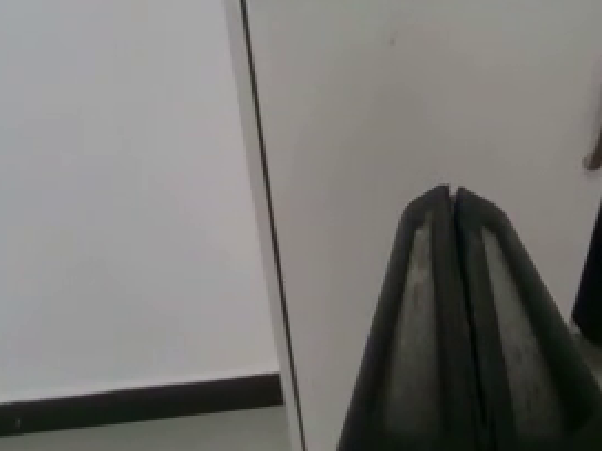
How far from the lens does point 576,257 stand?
0.606 m

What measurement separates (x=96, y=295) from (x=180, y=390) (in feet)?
0.767

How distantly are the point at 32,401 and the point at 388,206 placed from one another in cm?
85.3

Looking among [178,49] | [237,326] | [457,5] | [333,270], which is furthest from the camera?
[237,326]

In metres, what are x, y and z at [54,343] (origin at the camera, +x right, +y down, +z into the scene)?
(-0.358, 0.175, 1.112)

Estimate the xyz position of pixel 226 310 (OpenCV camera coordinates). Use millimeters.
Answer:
(-106, 127, 1093)

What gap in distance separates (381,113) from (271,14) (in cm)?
10.3

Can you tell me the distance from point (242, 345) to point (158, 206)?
0.299 meters

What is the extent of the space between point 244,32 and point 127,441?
0.932 m

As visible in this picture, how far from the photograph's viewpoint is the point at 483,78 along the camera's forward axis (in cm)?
48.2

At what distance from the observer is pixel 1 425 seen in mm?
1213

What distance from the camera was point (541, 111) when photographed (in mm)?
506

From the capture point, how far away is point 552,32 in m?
0.464

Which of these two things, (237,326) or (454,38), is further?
(237,326)

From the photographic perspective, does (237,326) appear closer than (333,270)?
No

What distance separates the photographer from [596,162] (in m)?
0.530

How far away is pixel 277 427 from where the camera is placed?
119.2 cm

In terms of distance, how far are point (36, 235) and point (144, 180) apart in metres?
0.169

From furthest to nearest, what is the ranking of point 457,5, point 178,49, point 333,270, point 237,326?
point 237,326 > point 178,49 > point 333,270 > point 457,5

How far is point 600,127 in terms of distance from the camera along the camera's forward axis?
50.8 cm

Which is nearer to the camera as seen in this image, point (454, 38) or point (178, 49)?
point (454, 38)

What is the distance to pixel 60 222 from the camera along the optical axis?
0.965 metres

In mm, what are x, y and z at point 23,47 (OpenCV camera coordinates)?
(-290, -188, 811)
